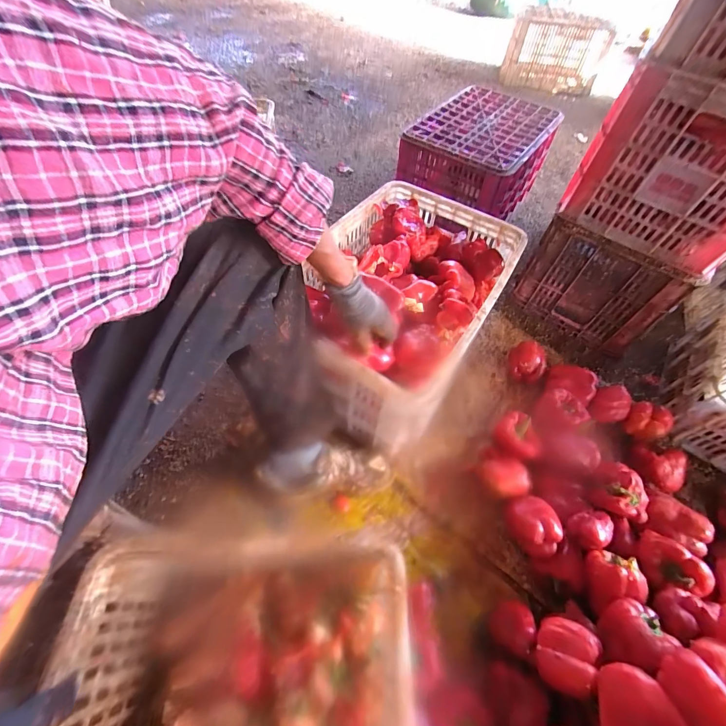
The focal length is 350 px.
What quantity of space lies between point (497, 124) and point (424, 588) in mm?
1314

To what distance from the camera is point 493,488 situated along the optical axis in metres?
0.646

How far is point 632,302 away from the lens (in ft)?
2.673

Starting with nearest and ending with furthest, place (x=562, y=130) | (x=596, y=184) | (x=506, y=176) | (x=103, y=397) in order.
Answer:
(x=103, y=397) → (x=596, y=184) → (x=506, y=176) → (x=562, y=130)

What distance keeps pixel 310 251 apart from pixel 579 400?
0.683 m

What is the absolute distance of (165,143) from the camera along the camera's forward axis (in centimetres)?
21.8

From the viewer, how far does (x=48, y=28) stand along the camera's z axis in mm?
165

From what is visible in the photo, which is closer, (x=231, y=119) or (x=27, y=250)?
(x=27, y=250)

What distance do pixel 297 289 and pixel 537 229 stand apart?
3.636 ft

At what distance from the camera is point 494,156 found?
948 mm

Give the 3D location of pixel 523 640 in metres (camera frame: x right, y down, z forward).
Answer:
(0.228, 0.392, 0.498)

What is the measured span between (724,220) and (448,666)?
3.054 feet

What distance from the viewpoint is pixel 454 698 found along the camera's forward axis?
51.8cm

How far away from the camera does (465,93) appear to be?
125.3 cm

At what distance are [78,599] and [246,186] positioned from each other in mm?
444

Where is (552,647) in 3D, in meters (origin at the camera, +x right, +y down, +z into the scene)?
(0.257, 0.386, 0.475)

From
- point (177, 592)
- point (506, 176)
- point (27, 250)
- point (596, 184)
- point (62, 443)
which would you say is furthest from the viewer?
point (506, 176)

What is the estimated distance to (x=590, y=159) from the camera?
2.354 feet

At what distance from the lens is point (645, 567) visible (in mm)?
573

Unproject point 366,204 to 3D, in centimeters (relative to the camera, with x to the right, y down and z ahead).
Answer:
(0.7, -34.0, 74.4)

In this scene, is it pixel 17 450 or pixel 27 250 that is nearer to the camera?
pixel 27 250

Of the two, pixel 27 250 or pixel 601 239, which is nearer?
pixel 27 250

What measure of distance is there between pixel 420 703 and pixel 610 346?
864 mm
